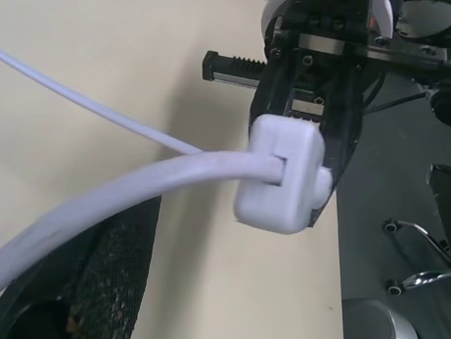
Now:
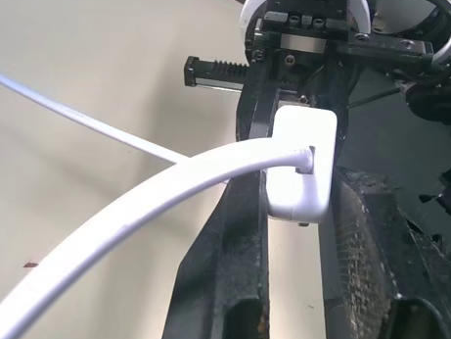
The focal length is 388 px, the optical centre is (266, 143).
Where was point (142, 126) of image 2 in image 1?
[160, 117]
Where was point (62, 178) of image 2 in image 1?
[79, 167]
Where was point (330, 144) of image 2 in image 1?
moved
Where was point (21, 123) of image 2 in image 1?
[40, 111]
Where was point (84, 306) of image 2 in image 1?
hidden
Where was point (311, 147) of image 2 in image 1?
moved
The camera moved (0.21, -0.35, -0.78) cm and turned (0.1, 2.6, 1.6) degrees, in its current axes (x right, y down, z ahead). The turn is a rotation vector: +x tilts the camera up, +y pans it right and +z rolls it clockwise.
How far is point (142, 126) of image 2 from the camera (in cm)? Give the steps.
In image 1: (160, 117)
Lens distortion: small
Without the rotation = (160, 117) rotated by (-0.1, -2.6, -1.6) degrees = (140, 121)
Parallax in y = 121 − 126 = -5 px, too small to triangulate
Depth ≈ 29.5 cm
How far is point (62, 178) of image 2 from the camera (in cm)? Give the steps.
In image 1: (79, 167)
Lens distortion: small
Without the rotation = (79, 167) rotated by (-0.1, -2.6, -1.6) degrees = (58, 174)
Parallax in x = 58 − 62 = -4 px, too small to triangulate
Depth ≈ 22.5 cm
